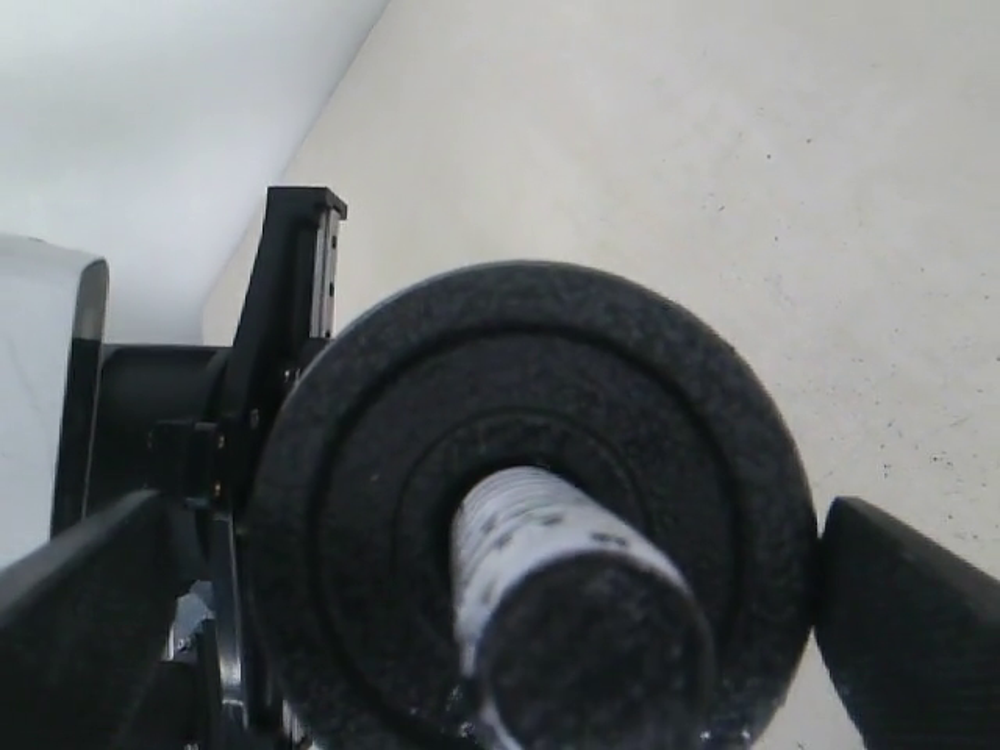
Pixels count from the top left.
(1) Distance, please: fingertips to the plate at (375, 467).
[1] 2cm
[2] 4cm
[3] 1cm
Solution: [1] 2cm
